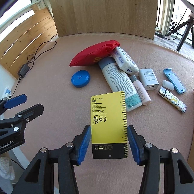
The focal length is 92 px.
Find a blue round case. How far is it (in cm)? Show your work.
Position in the image: (80, 80)
Endpoints: (72, 84), (89, 73)
Size in pixels = √((89 - 72)² + (84 - 73)²) = 20 px
Physical size ≈ 4.9 cm
Depth = focal length · physical size / size in pixels = 92 · 4.9 / 20 = 22.5 cm
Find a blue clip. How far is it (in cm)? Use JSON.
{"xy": [174, 81], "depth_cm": 18.6}
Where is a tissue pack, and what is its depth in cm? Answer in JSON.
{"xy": [124, 60], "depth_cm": 17.2}
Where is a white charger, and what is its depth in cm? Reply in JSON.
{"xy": [148, 79], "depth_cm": 18.0}
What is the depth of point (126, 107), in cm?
17.0
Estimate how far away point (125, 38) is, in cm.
29.3
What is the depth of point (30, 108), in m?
0.098
